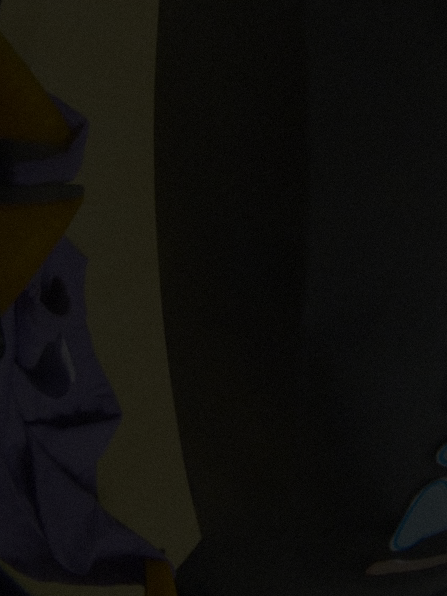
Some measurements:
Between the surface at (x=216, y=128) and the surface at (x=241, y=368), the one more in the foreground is the surface at (x=216, y=128).
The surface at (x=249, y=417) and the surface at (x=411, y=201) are 32.1 cm apart.
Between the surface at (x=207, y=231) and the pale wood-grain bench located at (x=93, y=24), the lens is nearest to the pale wood-grain bench located at (x=93, y=24).
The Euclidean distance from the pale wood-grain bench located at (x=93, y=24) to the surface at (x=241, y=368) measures 40.2 cm.
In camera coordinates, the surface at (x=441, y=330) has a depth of 26.1 cm.
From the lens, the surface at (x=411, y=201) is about 24.7 cm away.
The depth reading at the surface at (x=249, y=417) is 41.5 cm.
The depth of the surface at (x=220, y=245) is 36.1 cm.
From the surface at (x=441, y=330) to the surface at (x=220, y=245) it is 27.3 cm.
